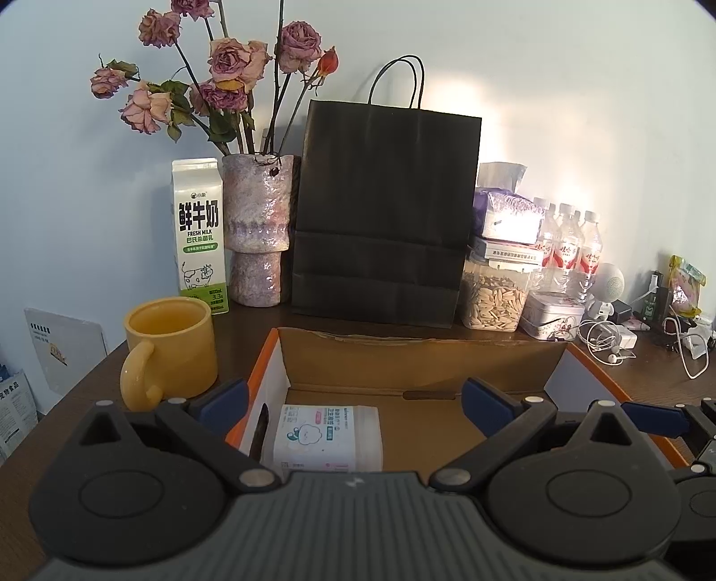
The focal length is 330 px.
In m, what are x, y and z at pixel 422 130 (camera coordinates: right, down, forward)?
(0.094, -0.237, 0.423)

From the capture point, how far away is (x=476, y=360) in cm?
32.8

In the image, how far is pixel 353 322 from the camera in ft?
1.670

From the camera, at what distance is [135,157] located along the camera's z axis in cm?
53.8

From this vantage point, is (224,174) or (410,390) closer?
(410,390)

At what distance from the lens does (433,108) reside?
0.498 m

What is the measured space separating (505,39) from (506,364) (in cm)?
57.4

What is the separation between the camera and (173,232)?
41.2cm

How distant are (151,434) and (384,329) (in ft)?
1.411

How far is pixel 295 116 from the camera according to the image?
494mm

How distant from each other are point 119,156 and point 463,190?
68.1 cm

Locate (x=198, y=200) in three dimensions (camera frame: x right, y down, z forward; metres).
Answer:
(-0.214, -0.134, 0.407)

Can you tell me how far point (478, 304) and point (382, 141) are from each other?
0.284m

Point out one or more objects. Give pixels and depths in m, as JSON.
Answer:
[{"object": "yellow mug", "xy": [167, 349], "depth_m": 0.266}, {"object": "milk carton", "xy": [198, 234], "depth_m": 0.424}, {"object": "printed label", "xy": [327, 435], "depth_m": 0.219}, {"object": "tin", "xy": [552, 315], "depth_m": 0.476}, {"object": "black paper bag", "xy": [380, 209], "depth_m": 0.462}]

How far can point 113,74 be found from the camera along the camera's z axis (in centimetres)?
31.7

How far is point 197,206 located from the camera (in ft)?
1.344

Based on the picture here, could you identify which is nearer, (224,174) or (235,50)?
(235,50)

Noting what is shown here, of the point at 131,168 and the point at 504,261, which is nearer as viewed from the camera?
the point at 504,261
